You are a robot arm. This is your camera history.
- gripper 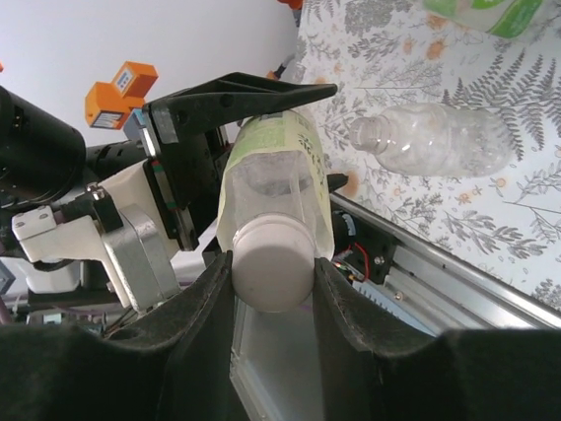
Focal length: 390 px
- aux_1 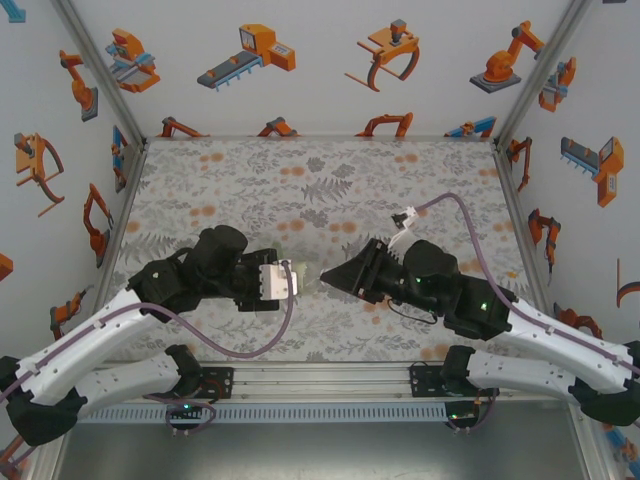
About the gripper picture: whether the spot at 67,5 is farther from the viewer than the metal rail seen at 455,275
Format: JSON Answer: {"answer": true}
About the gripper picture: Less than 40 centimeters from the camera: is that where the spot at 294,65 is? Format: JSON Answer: {"answer": false}
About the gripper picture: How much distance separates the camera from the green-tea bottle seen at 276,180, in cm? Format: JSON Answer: {"answer_cm": 17}
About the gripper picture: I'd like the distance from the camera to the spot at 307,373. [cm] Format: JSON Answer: {"answer_cm": 69}
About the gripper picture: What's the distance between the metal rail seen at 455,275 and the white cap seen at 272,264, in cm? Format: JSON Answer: {"answer_cm": 35}
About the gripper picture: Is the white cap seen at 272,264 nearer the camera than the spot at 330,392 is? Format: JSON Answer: {"answer": false}
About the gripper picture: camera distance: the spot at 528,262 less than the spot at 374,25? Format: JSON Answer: {"answer": true}
